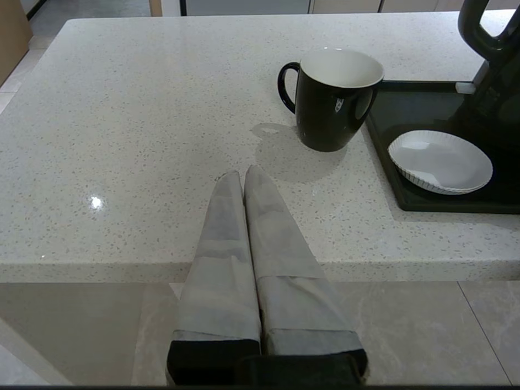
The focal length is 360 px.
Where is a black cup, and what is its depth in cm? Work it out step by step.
Position in the image: (339, 76)
Endpoints: (301, 140), (344, 49)
Span in pixels = sqrt((344 - 301)**2 + (140 - 49)**2) = 101 px
Actual span ~ 11.5 cm
Distance from the camera = focal length * actual span / span in pixels = 360 * 11.5 / 101 = 41.0 cm
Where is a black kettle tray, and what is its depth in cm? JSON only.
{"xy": [416, 105], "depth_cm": 49.8}
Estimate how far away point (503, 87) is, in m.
0.402
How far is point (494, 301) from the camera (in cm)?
112.2
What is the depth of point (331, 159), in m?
0.438
